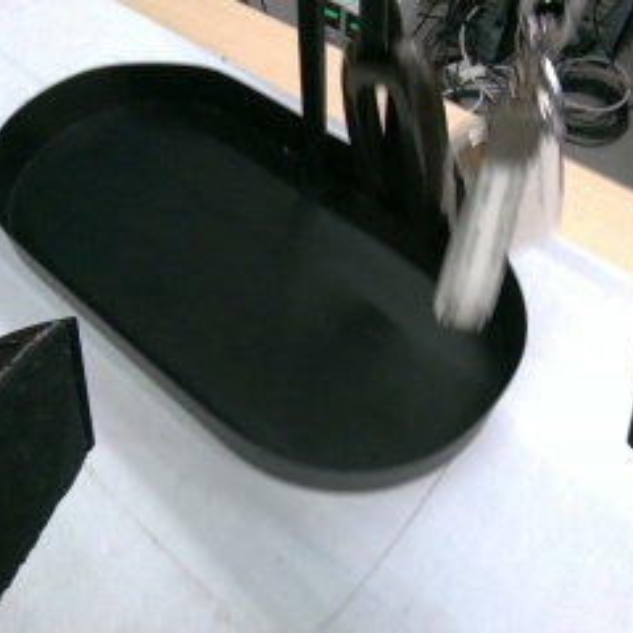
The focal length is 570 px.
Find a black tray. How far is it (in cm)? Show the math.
Location: (257, 275)
Endpoints: (166, 375), (341, 144)
Size in the image = sqrt((341 - 166)^2 + (375 - 144)^2) = 290 px
Real size ≈ 14.9 cm
Depth = focal length * real size / size in the image = 570 * 14.9 / 290 = 29.3 cm
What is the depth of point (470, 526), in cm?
22.4
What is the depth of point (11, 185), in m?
0.32
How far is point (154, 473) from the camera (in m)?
0.23
